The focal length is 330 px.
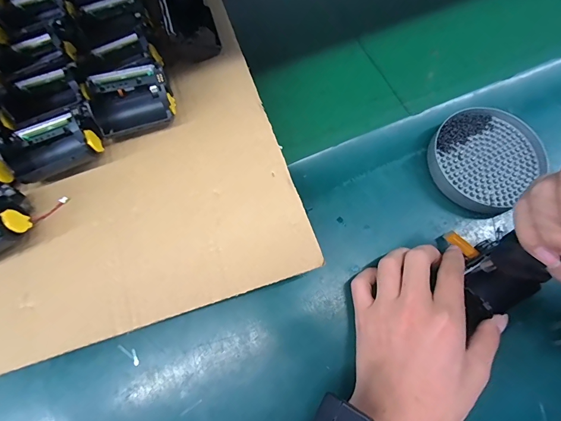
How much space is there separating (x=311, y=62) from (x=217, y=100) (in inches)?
6.93

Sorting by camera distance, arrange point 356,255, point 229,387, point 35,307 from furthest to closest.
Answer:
point 356,255 > point 229,387 > point 35,307

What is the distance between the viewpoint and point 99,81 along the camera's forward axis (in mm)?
302

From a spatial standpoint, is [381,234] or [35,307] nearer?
[35,307]

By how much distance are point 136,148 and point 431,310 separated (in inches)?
11.46

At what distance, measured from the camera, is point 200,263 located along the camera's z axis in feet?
0.88

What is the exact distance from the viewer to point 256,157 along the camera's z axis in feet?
1.01

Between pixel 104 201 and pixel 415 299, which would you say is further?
pixel 104 201

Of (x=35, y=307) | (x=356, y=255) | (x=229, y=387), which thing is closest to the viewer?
(x=35, y=307)

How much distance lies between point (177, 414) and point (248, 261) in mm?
147

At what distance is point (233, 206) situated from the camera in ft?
0.95

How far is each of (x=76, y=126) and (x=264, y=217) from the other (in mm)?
170

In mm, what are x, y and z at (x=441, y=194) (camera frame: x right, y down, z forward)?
(169, -17, 349)

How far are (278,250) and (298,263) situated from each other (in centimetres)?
2.0

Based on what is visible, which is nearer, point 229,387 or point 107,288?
point 107,288

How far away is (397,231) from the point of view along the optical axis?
0.34 metres

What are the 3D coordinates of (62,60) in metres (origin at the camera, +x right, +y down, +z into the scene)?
(-0.204, -0.140, 0.310)

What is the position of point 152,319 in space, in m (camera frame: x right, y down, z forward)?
(-0.097, 0.083, 0.252)

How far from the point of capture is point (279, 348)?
300 mm

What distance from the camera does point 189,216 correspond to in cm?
28.5

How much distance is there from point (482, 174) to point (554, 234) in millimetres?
164

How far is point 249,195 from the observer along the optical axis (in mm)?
294

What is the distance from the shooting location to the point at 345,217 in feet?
1.12
